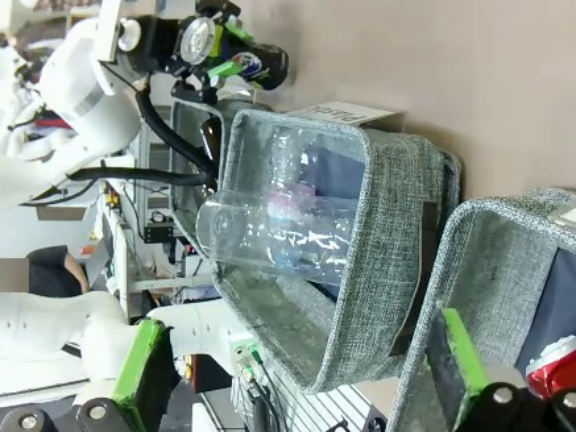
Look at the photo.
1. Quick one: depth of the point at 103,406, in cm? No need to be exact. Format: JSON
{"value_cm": 9}
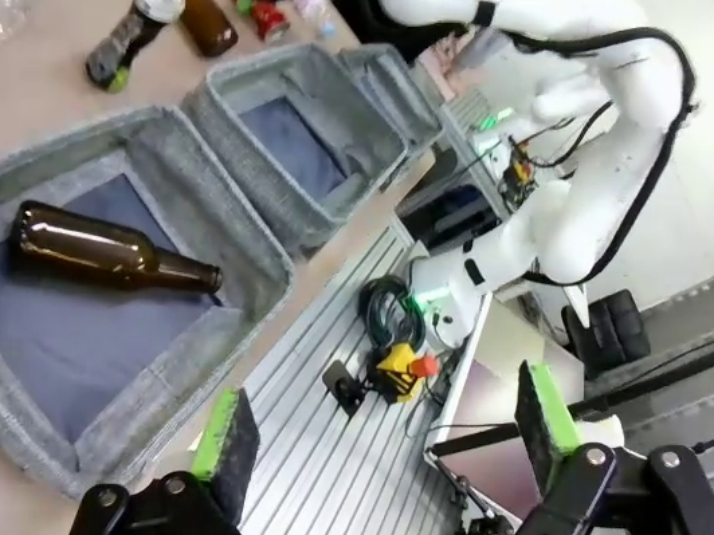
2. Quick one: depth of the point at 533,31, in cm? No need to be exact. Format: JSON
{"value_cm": 58}
